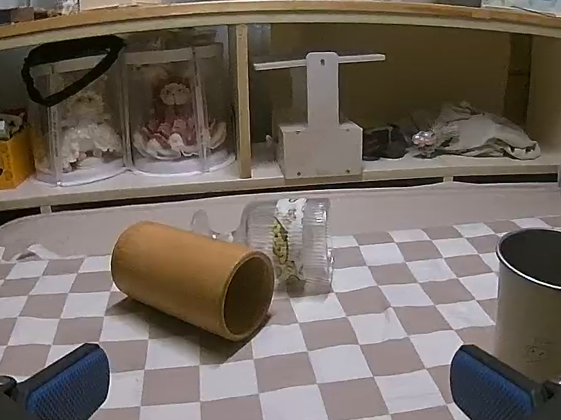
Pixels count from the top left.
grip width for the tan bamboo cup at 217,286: 6 cm
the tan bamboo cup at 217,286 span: 13 cm
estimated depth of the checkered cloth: 33 cm
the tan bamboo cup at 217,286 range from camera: 36 cm
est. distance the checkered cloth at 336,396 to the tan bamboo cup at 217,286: 11 cm
